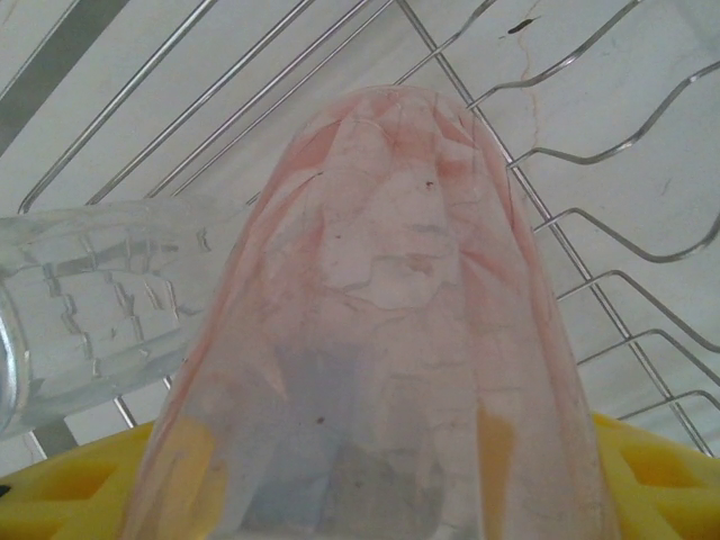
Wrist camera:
(1) How much extra distance from the camera does the spot at pixel (246, 90) have compared with the spot at pixel (698, 154)?
(A) 6 centimetres (B) 10 centimetres (C) 17 centimetres
Solution: A
(2) Which has the larger distance to the camera, the spot at pixel (101, 44) or the spot at pixel (605, 299)?
(A) the spot at pixel (605, 299) (B) the spot at pixel (101, 44)
Solution: B
(3) Answer this for the image: the spot at pixel (167, 95) closer to the camera than the spot at pixel (480, 34)?
(A) No (B) Yes
Solution: A
(4) Give me the range from the camera to the spot at pixel (671, 135).
(A) 11 centimetres (B) 20 centimetres
Solution: B
(5) How long would a straight line from the spot at pixel (246, 90) to the spot at pixel (698, 154) be?
(A) 23 centimetres (B) 37 centimetres (C) 61 centimetres
Solution: A
(6) Calculate the distance from the spot at pixel (167, 95) to the spot at pixel (480, 34).
(A) 39 centimetres (B) 81 centimetres (C) 18 centimetres
Solution: C
(7) How far from the spot at pixel (605, 299) is the spot at pixel (101, 44)?
(A) 130 centimetres (B) 16 centimetres (C) 65 centimetres (D) 33 centimetres
Solution: D
